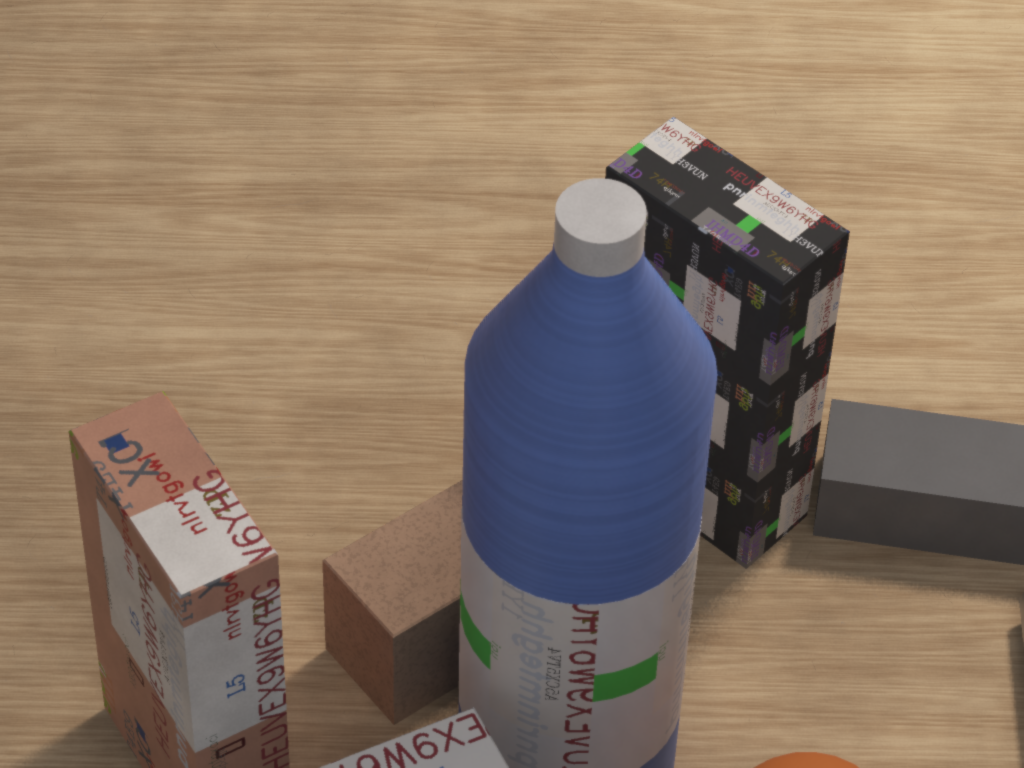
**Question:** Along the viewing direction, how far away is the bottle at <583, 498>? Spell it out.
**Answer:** One hundred six centimetres

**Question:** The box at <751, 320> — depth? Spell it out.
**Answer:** One hundred twenty-one centimetres

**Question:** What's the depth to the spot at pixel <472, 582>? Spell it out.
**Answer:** One hundred fourteen centimetres

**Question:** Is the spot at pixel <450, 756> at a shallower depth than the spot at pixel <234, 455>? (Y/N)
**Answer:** Y

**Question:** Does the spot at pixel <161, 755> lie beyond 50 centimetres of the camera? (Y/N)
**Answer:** Y

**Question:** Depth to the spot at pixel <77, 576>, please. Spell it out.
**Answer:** One hundred thirty-one centimetres

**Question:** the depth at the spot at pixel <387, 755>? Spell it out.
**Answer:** One hundred fifteen centimetres

